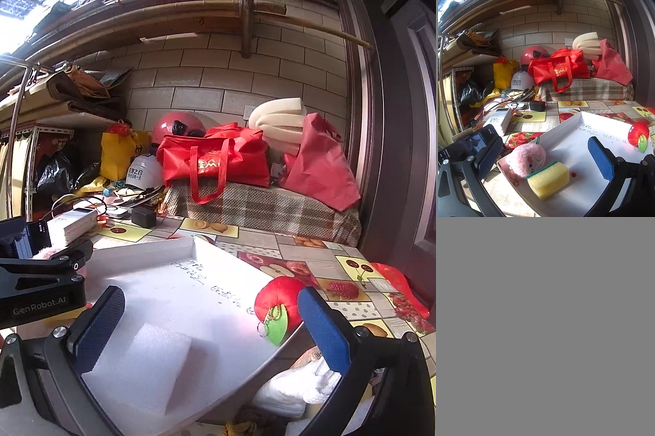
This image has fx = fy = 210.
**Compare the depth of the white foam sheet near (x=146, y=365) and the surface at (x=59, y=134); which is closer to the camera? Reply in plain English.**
The white foam sheet near (x=146, y=365) is nearer the lens.

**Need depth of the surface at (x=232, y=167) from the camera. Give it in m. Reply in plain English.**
It's 0.661 m away.

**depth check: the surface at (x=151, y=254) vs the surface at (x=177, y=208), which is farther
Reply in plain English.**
That's the surface at (x=177, y=208).

